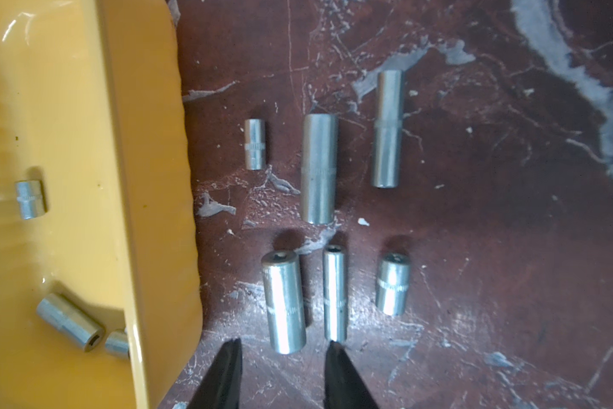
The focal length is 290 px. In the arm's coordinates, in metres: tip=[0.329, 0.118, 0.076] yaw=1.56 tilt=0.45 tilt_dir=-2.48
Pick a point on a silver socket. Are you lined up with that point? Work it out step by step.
Silver socket: at (279, 262)
Where the gripper would land: (316, 276)
Error right in the image: about -0.016 m
Error up in the image: about 0.011 m
Image right, in the arm's axes = (cos(yaw), sin(yaw)) = (cos(1.56), sin(1.56)) = (0.011, 1.000)
Image up, in the arm's axes = (-sin(yaw), cos(yaw)) = (-1.000, 0.011)
Move = error right * image right + error up * image up = -0.016 * (0.011, 1.000) + 0.011 * (-1.000, 0.011) = (-0.011, -0.016) m
Target = tip + move = (0.329, 0.118) + (-0.011, -0.016) = (0.318, 0.102) m
Length of the move = sqrt((-0.011)^2 + (-0.016)^2) = 0.019 m
Lined up (within 0.02 m)? 0.019 < 0.02, so yes
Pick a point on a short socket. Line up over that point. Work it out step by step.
Short socket: at (395, 267)
Where the gripper would land: (316, 276)
Error right in the image: about 0.039 m
Error up in the image: about 0.013 m
Image right, in the arm's axes = (cos(yaw), sin(yaw)) = (cos(1.56), sin(1.56)) = (0.011, 1.000)
Image up, in the arm's axes = (-sin(yaw), cos(yaw)) = (-1.000, 0.011)
Move = error right * image right + error up * image up = 0.039 * (0.011, 1.000) + 0.013 * (-1.000, 0.011) = (-0.013, 0.039) m
Target = tip + move = (0.329, 0.118) + (-0.013, 0.039) = (0.316, 0.157) m
Length of the move = sqrt((-0.013)^2 + 0.039^2) = 0.041 m
Already lined up (within 0.02 m)? 0.041 >= 0.02, so no
